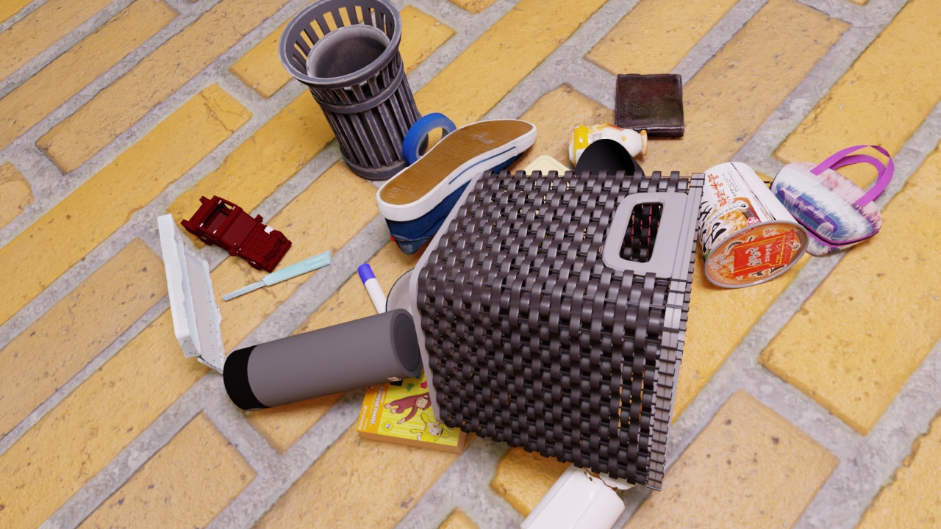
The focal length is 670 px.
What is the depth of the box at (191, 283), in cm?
90.9
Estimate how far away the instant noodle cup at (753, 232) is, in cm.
84.5
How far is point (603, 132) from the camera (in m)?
0.925
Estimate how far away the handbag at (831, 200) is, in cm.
87.2
